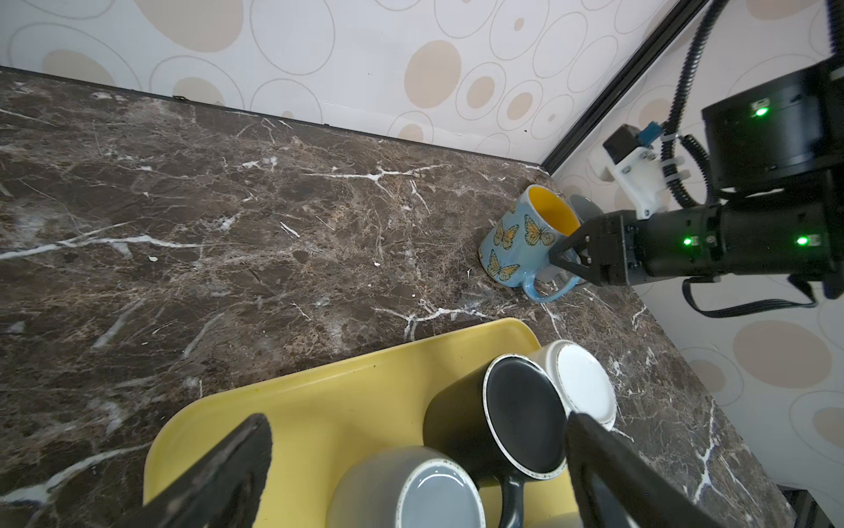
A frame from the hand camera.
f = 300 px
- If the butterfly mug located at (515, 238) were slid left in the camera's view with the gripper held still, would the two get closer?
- yes
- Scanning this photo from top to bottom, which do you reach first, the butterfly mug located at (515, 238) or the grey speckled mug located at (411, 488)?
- the butterfly mug
